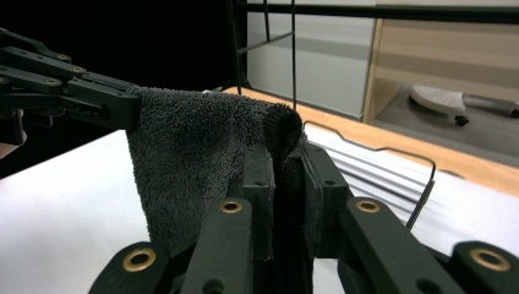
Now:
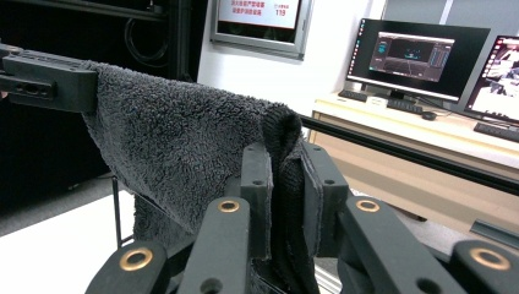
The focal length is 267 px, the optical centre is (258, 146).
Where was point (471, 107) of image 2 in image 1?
out of view
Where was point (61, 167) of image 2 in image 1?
hidden
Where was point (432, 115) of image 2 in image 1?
out of view
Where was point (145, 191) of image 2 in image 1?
moved
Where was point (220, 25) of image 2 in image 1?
out of view
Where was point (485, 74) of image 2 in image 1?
out of view
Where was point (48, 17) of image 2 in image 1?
out of view
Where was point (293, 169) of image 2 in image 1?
on the gripper
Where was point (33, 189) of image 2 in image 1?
hidden
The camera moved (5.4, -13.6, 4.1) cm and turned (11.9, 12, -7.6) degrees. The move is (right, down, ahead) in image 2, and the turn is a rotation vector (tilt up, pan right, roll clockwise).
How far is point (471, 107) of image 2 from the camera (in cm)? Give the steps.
Same point in image 1: out of view, so can't triangulate
Depth ≈ 130.5 cm
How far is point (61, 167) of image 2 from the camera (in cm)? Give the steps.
Same point in image 1: hidden, so can't triangulate
Depth ≈ 141.1 cm
